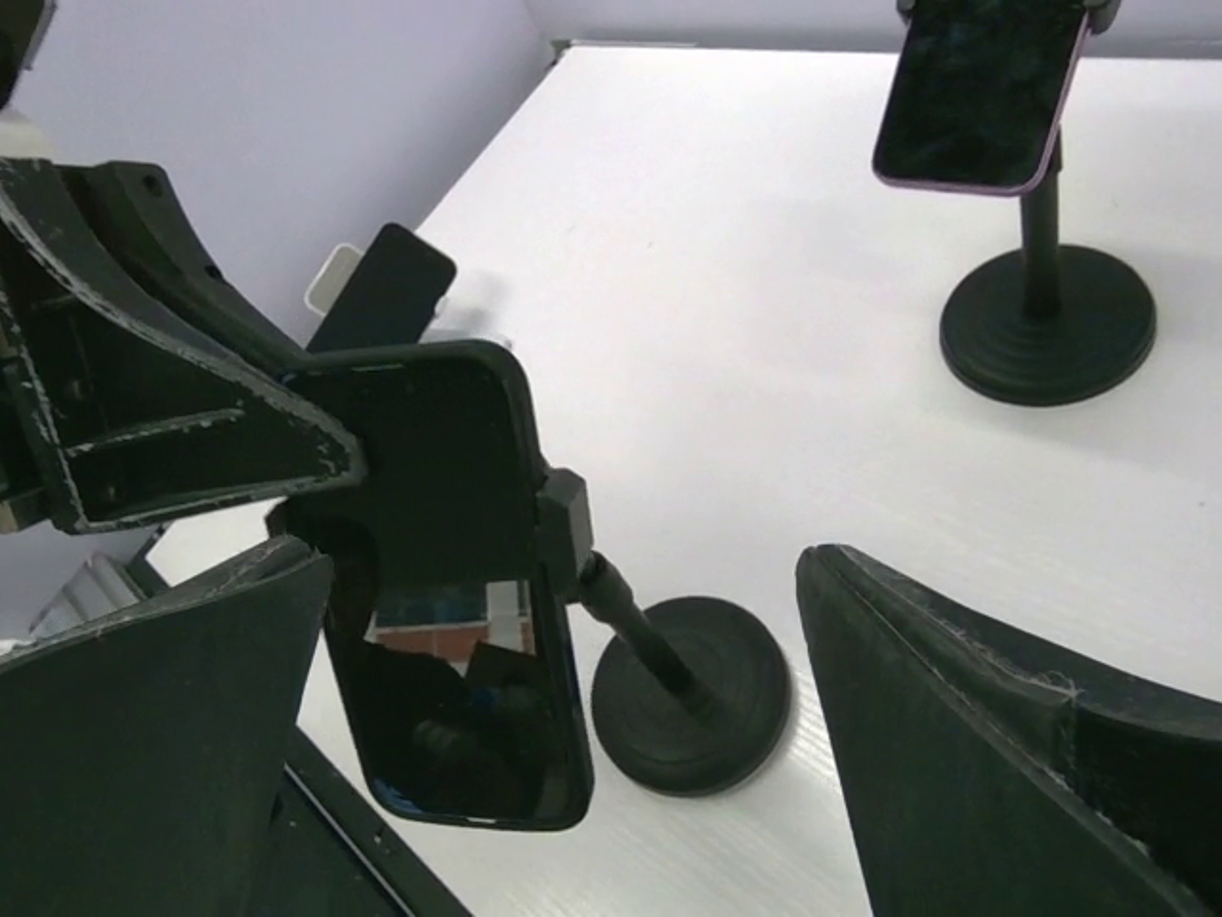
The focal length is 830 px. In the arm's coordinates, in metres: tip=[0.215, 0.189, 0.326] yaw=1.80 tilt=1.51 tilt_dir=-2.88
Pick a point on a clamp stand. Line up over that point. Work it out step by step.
Clamp stand: pixel (695, 682)
Where the gripper would land: (867, 861)
Error right in the image ≈ -0.071 m
Error up in the image ≈ 0.093 m
Image right, in the arm's axes = (cos(yaw), sin(yaw)) = (cos(1.80), sin(1.80)) = (-0.227, 0.974)
Image up, in the arm's axes = (-sin(yaw), cos(yaw)) = (-0.974, -0.227)
Move = error right * image right + error up * image up = -0.071 * (-0.227, 0.974) + 0.093 * (-0.974, -0.227) = (-0.074, -0.090) m
Target = tip + move = (0.215, 0.189) + (-0.074, -0.090) = (0.141, 0.099) m
Length of the move = sqrt((-0.074)^2 + (-0.090)^2) = 0.117 m
Lined up to begin with (within 0.02 m)? 0.117 >= 0.02, so no
